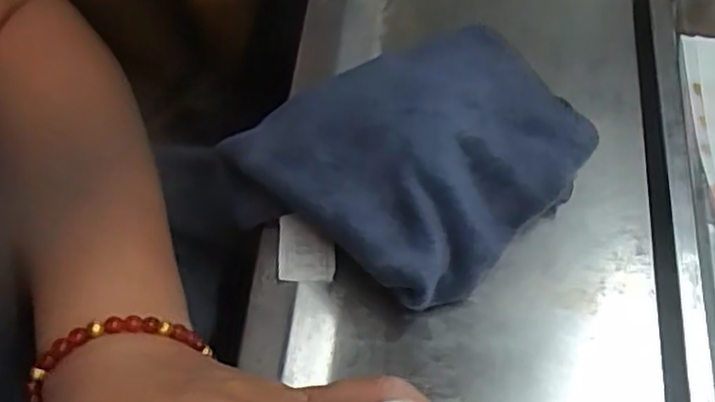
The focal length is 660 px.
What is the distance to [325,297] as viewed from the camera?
0.325m

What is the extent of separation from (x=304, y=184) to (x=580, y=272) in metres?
0.139

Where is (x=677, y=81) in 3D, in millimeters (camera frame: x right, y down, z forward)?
(173, -65, 341)

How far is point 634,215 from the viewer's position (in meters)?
0.324

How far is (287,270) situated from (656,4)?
0.853ft

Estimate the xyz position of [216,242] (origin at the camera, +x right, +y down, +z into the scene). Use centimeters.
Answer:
(-9.4, 2.9, 46.9)

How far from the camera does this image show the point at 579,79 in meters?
0.375

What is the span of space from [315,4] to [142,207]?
16.8 cm

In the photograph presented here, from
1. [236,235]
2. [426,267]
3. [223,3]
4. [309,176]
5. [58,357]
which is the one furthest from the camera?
[223,3]

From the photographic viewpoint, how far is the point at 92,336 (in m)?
0.242

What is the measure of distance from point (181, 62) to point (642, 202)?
67.2 centimetres

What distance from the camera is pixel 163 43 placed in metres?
0.858

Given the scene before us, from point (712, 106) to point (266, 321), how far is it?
261 millimetres

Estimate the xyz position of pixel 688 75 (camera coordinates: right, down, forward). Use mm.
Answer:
(182, -70, 348)

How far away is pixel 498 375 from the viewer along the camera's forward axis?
297mm

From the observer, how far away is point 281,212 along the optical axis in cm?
33.4

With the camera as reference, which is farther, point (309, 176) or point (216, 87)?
point (216, 87)

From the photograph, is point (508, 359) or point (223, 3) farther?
point (223, 3)

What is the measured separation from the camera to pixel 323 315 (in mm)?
321

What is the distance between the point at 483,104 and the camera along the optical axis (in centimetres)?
31.4

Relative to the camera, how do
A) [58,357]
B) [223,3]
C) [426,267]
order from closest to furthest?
[58,357] < [426,267] < [223,3]

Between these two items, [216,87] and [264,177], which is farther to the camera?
[216,87]

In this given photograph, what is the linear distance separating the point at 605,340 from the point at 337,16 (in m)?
0.239
